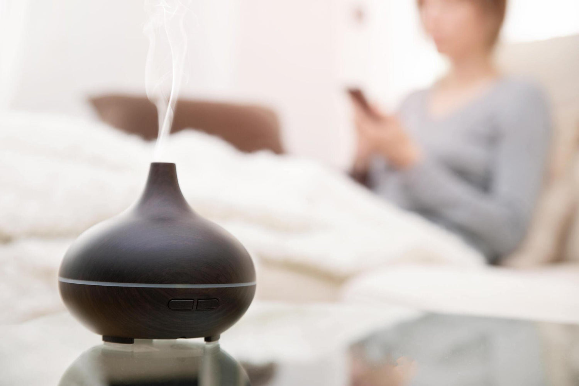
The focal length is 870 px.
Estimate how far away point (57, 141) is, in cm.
98.1
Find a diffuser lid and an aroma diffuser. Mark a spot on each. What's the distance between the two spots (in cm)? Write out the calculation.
Diffuser lid: pixel (158, 244), depth ≈ 72.6 cm
Aroma diffuser: pixel (157, 270), depth ≈ 72.1 cm
Gap in the image plane ≈ 2.1 cm
Depth gap = 72.6 - 72.1 = 0.5 cm
Straight-line distance = √(gap in the image plane² + depth gap²) = √(2.1² + 0.5²) = 2.2 cm
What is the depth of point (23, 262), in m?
0.85
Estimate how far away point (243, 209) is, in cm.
102.4
